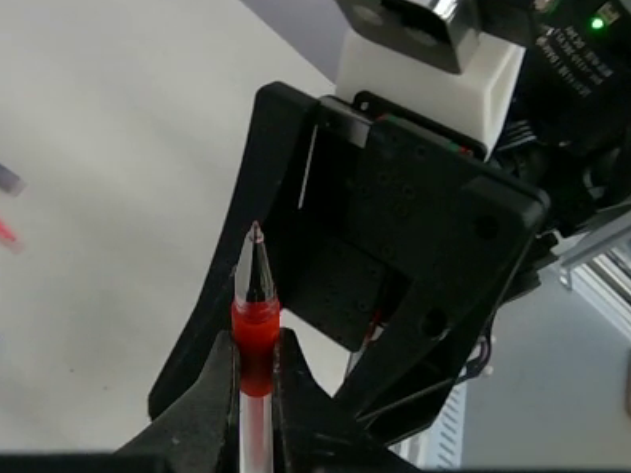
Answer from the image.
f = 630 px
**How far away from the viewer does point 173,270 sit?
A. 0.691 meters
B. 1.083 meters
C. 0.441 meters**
C

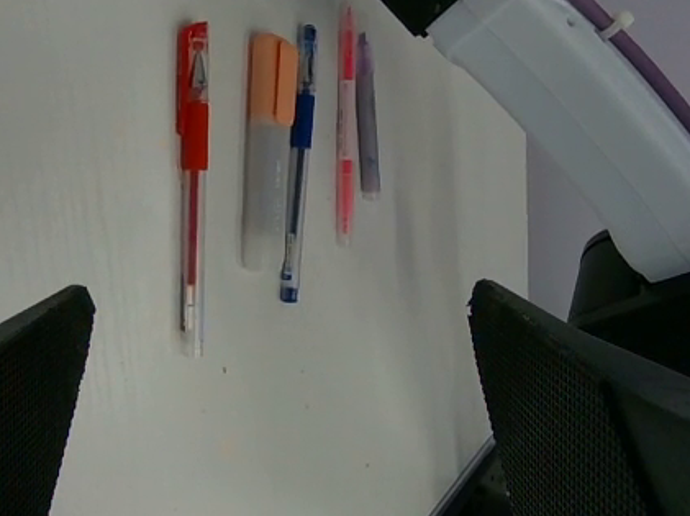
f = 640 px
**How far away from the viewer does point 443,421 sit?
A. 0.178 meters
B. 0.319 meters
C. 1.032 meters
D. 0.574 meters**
D

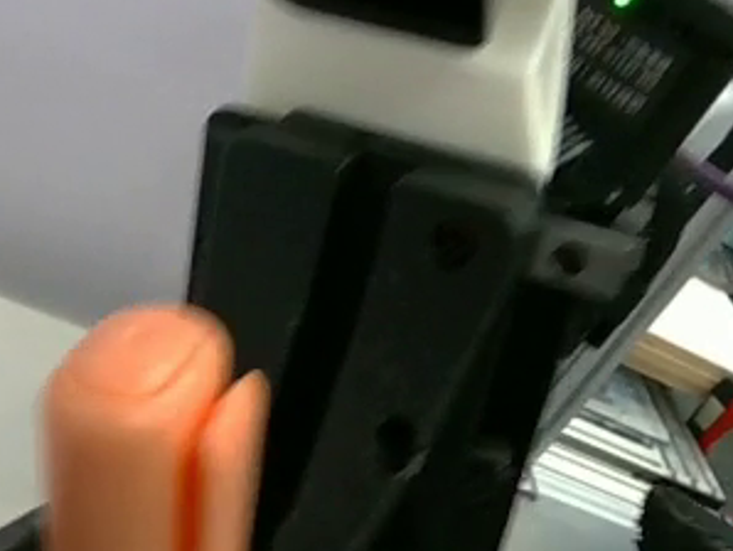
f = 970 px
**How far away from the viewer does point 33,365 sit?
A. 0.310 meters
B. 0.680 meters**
B

